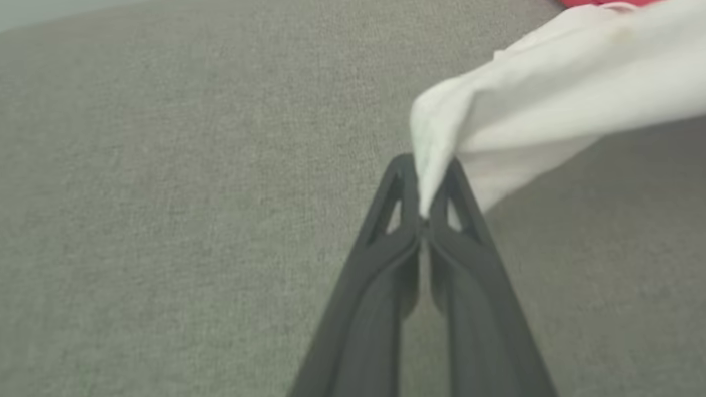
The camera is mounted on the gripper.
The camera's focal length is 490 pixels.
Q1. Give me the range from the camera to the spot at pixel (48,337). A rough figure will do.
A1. 19 centimeters or so.

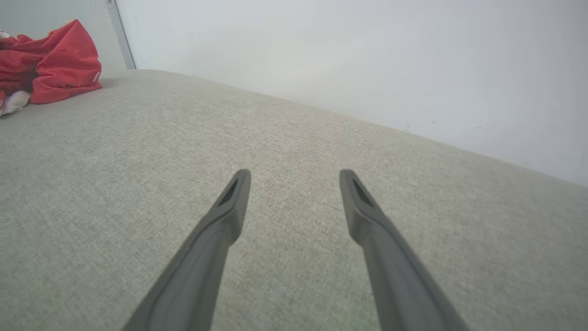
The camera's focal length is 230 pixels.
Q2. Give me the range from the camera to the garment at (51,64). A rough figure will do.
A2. 31 centimeters or so.

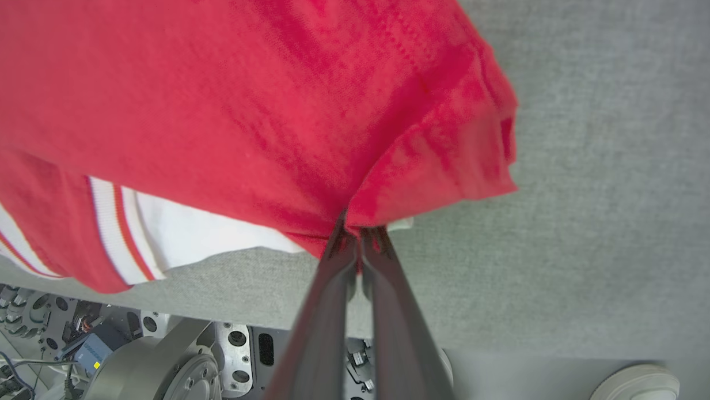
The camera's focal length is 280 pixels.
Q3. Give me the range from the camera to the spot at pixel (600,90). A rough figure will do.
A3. 8 centimeters or so.

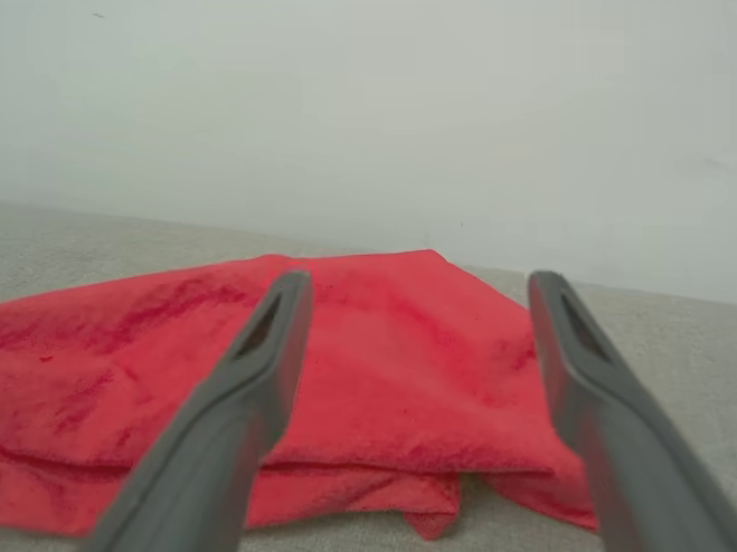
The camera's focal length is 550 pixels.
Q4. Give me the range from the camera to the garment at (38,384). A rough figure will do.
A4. 23 centimeters or so.

